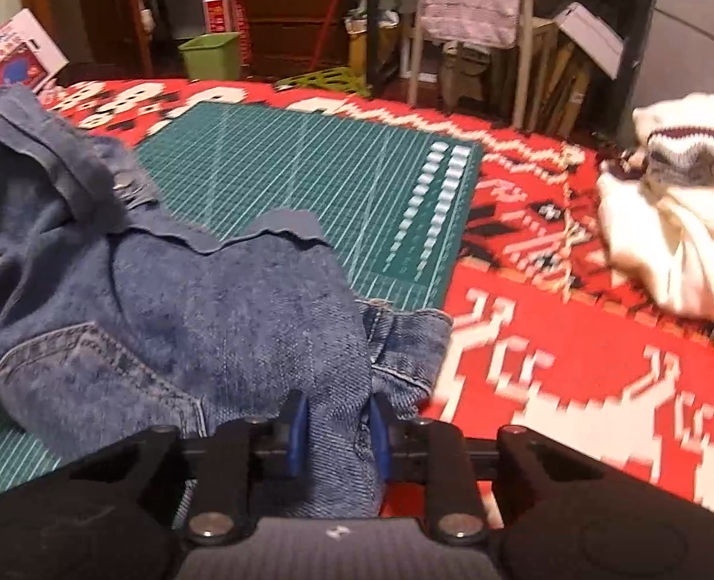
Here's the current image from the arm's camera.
How far apart are the tabletop @ 581,355 and the green mat @ 318,178 in real space, point to point? Report lengths in cm. A rough figure will do. Spell it out.
twenty-one centimetres
How far is the green bin @ 209,56 from pixel 634,202? Report lengths in cm. A rough figure will do. Spell it out.
one hundred seventy-eight centimetres
How far does pixel 203,181 lie from the point of view of this shot? Report lengths in cm. A rough figure will do. Spell it out.
thirty centimetres
How far off is pixel 473,251 from pixel 282,24? Report lengths in cm. A rough figure will do. Spell it out.
one hundred seventy-two centimetres
What is the direct line distance between pixel 522,451 and pixel 309,38? Report lengths in cm. A rough figure will do. Spell it out.
one hundred eighty-one centimetres
Which is nearer to the camera, would you say: the tabletop @ 581,355 or the green bin @ 209,56?
the tabletop
